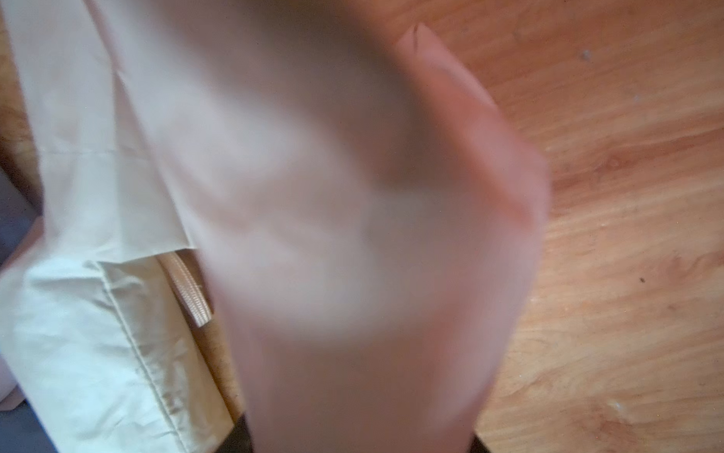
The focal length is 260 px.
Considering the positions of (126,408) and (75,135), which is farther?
(126,408)

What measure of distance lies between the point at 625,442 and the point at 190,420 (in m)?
0.241

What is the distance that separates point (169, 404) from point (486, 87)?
193 mm

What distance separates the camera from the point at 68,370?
0.099 meters

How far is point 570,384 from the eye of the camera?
0.149m

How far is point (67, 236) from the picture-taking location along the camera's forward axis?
0.266ft

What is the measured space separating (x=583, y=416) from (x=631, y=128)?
0.480 feet

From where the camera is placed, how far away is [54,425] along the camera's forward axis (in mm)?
105

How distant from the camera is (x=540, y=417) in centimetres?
15.7

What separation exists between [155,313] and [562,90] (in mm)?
197

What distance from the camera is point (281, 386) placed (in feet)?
0.256

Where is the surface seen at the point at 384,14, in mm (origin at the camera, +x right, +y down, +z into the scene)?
(9, -80, 103)

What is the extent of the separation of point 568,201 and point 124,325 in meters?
0.198

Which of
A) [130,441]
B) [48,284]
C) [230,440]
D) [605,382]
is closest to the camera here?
[230,440]

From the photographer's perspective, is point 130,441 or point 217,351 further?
point 217,351

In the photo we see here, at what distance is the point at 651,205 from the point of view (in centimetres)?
12.1

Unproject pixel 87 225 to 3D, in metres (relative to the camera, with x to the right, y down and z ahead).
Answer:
(-0.087, 0.000, 0.079)

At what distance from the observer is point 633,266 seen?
5.09 inches

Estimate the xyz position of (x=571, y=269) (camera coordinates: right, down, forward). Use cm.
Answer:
(10.2, 2.0, 13.1)

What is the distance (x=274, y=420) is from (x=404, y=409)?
3.5cm

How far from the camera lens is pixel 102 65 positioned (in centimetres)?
7.1

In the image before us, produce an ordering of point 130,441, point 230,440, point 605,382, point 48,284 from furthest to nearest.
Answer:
point 605,382
point 130,441
point 48,284
point 230,440

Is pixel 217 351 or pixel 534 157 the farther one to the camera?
pixel 217 351
